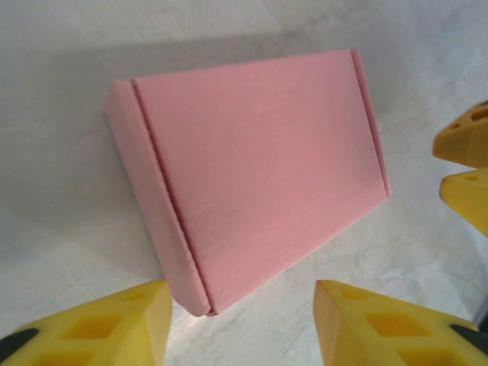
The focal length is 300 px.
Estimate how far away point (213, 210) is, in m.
0.126
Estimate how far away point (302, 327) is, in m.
0.210
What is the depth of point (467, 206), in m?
0.151
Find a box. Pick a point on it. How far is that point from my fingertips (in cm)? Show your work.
Where the fingertips would meet: at (242, 297), depth: about 9.3 cm
Box: at (259, 168), depth: about 14.0 cm
Forward = object depth - fingertip depth = 14.0 - 9.3 = 4.7 cm
Right of the fingertips: about 0.9 cm
Down from the fingertips: about -4.3 cm
Total distance = sqrt(forward^2 + right^2 + down^2) = sqrt(4.7^2 + 0.9^2 + (-4.3)^2) = 6.4 cm
